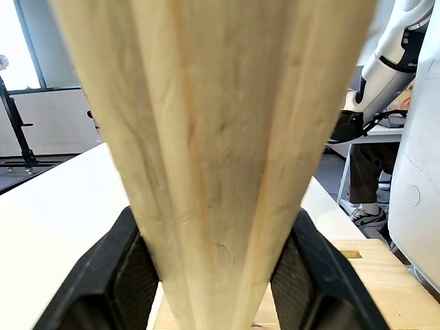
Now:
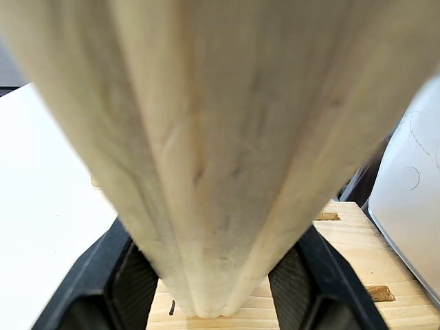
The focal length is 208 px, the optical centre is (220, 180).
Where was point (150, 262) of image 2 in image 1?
on the gripper
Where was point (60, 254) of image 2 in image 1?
hidden
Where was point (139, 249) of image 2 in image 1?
on the gripper
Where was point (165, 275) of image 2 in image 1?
on the gripper
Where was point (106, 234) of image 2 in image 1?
on the gripper
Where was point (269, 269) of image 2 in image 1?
on the gripper
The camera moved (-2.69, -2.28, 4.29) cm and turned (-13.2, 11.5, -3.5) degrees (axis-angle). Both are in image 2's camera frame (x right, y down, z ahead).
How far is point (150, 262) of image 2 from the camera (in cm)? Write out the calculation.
Same point in image 1: it moves with the camera, so can't triangulate
Estimated depth ≈ 6.9 cm
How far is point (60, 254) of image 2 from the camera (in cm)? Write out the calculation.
Same point in image 1: hidden, so can't triangulate
Estimated depth ≈ 17.2 cm
